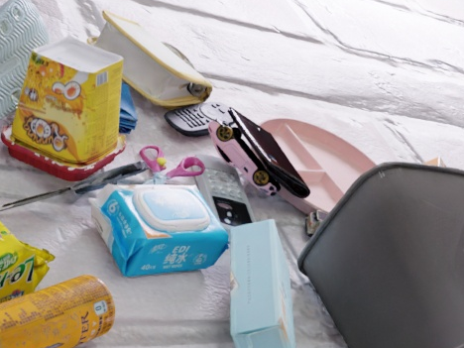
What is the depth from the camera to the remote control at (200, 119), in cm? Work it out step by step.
Edge pixels: (167, 122), (229, 109)
True span parallel to the image plane ~ 8.6 cm
Span in pixels = sqrt((229 - 167)**2 + (122 - 109)**2) = 63 px
Focal length ~ 910 px
Distance from the camera = focal length * true span / span in pixels = 910 * 8.6 / 63 = 124.2 cm
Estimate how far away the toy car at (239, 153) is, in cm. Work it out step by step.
Edge pixels: (213, 120), (268, 195)
True span parallel to the image plane ~ 11.5 cm
Span in pixels = sqrt((268 - 213)**2 + (195 - 120)**2) = 93 px
Distance from the camera = focal length * true span / span in pixels = 910 * 11.5 / 93 = 112.5 cm
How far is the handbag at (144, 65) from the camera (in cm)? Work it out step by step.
Edge pixels: (102, 16), (209, 96)
True span parallel to the image plane ~ 18.6 cm
Span in pixels = sqrt((209 - 102)**2 + (96 - 16)**2) = 134 px
Distance from the camera = focal length * true span / span in pixels = 910 * 18.6 / 134 = 126.3 cm
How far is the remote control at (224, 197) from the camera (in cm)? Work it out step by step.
Edge pixels: (197, 153), (234, 226)
True span parallel to the image plane ~ 9.9 cm
Span in pixels = sqrt((234 - 197)**2 + (226 - 153)**2) = 82 px
Distance from the camera = focal length * true span / span in pixels = 910 * 9.9 / 82 = 109.9 cm
